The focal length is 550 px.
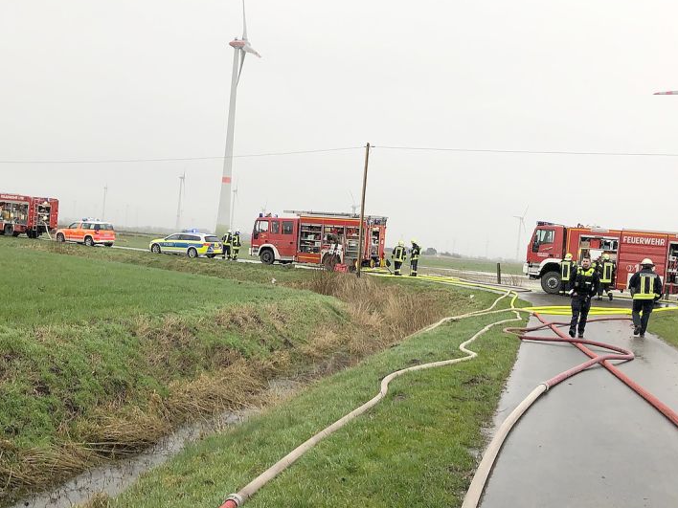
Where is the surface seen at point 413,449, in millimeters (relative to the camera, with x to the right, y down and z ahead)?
(743, 1974, 5659)

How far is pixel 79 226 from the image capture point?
1463 inches

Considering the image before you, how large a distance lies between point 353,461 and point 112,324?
21.9 ft

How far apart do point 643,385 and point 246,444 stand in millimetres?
6271

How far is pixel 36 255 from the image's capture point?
802 inches

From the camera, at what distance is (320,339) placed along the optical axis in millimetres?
15913

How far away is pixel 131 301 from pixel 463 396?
847 centimetres

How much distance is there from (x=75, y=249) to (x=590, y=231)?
87.6ft

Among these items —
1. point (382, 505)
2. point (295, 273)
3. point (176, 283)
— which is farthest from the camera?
point (295, 273)

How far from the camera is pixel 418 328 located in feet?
62.0

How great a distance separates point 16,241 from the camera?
3190 cm

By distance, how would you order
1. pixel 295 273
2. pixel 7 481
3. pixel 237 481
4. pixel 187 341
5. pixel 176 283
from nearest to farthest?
1. pixel 237 481
2. pixel 7 481
3. pixel 187 341
4. pixel 176 283
5. pixel 295 273

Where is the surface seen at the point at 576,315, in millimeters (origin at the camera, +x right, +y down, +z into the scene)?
(5596, 1456, 13538)

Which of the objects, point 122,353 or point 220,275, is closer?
point 122,353

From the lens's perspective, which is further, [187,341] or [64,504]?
[187,341]

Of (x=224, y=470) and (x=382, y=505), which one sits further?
(x=224, y=470)

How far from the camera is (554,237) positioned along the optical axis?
25.5 meters

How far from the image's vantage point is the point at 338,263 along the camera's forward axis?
29284mm

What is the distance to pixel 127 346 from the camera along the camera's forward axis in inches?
392

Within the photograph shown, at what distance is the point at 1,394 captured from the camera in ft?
23.6

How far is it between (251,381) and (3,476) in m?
5.58

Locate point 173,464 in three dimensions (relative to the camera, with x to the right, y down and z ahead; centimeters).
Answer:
(-205, 261, 675)

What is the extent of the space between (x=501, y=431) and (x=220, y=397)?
5818mm
